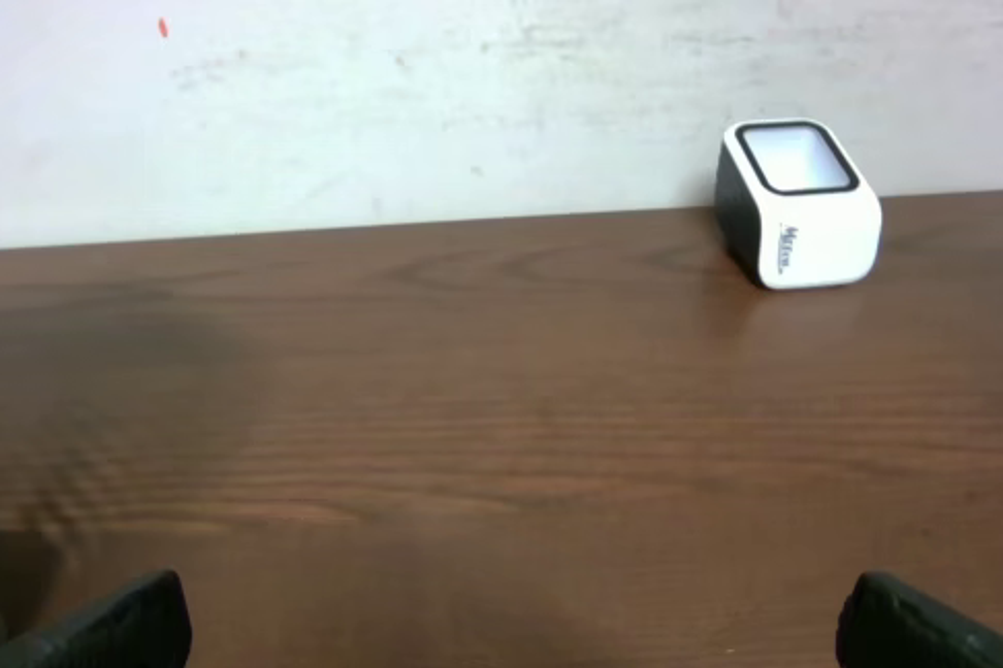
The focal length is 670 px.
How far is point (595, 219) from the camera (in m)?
0.59
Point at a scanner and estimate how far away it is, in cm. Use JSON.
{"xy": [797, 203], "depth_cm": 45.0}
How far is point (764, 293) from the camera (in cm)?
47.7
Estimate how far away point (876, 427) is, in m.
0.36
